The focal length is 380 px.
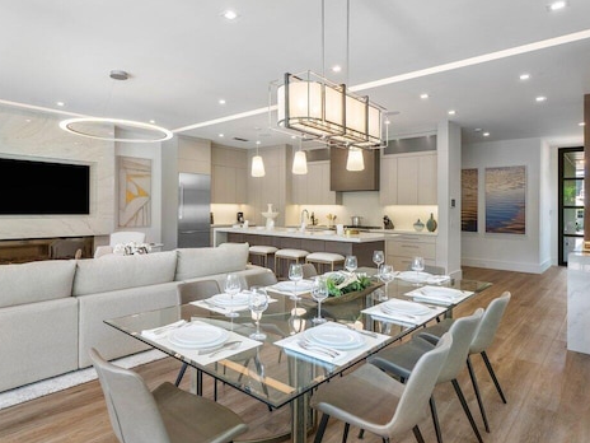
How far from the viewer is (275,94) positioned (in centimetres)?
527

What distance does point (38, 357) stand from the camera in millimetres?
2595

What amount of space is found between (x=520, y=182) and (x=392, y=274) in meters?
6.75

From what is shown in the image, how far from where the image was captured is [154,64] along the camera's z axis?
408 centimetres

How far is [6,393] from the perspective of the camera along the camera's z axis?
249 cm

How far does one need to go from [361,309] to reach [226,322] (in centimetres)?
82

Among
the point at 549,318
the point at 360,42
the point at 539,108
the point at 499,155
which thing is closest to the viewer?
the point at 360,42

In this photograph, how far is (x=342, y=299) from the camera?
100 inches

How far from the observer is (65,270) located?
2.76 meters

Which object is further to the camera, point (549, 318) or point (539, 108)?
point (539, 108)

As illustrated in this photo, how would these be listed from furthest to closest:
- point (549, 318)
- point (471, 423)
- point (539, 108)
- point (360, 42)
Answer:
point (539, 108) → point (549, 318) → point (360, 42) → point (471, 423)

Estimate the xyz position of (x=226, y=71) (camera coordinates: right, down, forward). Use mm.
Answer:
(-806, -1749, 4366)

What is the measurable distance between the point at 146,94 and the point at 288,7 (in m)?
3.01

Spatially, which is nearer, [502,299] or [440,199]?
[502,299]

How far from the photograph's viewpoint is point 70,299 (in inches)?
108

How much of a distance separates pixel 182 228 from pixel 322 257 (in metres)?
3.90

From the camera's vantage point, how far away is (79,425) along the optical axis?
223 cm

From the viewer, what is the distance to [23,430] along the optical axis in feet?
7.02

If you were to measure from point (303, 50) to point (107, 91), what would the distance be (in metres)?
2.88

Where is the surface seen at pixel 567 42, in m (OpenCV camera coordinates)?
(2.45, -1.63, 3.71)

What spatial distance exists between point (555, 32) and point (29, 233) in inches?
287

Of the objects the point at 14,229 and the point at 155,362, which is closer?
the point at 155,362

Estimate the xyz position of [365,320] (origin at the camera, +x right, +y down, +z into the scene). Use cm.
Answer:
(38, 54, 220)
